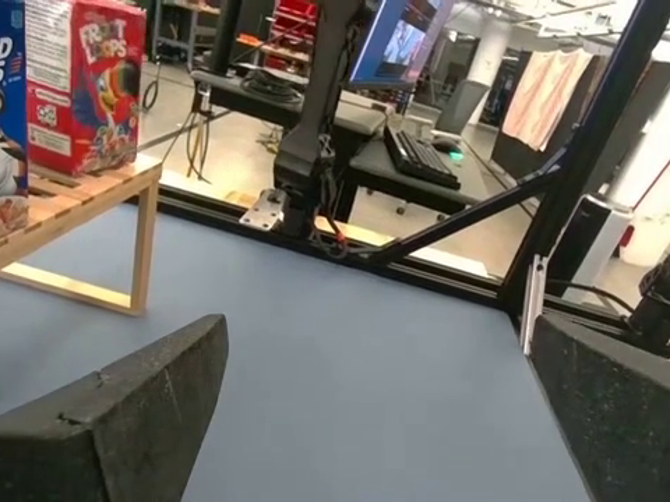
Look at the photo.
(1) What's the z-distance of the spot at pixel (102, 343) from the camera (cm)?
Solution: The depth is 43.1 cm.
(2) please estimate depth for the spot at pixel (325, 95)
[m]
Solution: It's roughly 0.612 m from the lens.
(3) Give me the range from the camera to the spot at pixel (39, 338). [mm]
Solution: 415 mm.
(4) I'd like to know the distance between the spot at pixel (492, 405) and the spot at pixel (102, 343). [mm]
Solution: Around 415 mm, point to point.
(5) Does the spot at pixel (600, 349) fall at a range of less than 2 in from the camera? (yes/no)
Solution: No
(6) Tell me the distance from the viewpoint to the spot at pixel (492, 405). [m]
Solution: Roughly 0.506 m from the viewpoint.
